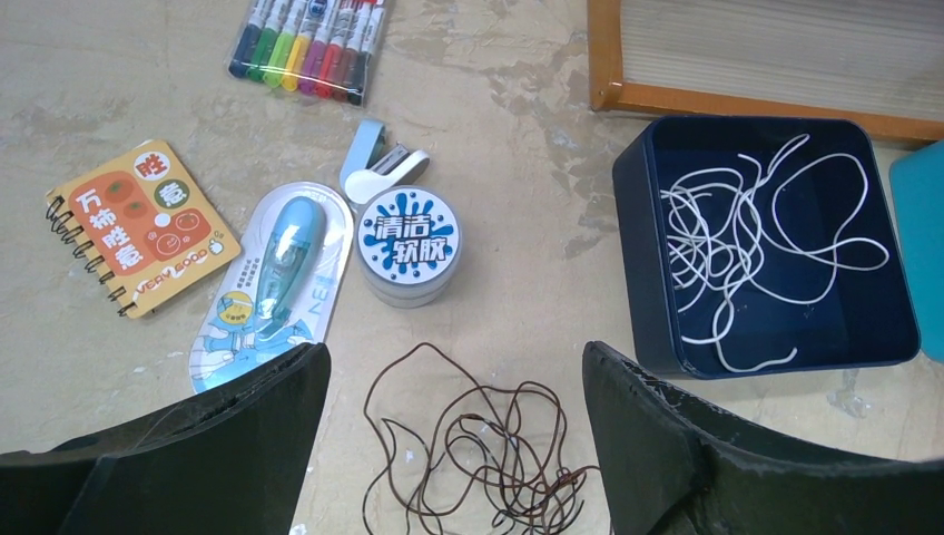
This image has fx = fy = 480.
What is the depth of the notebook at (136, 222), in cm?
33.6
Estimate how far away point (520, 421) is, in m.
0.334
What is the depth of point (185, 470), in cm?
7.4
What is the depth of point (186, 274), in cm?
31.4
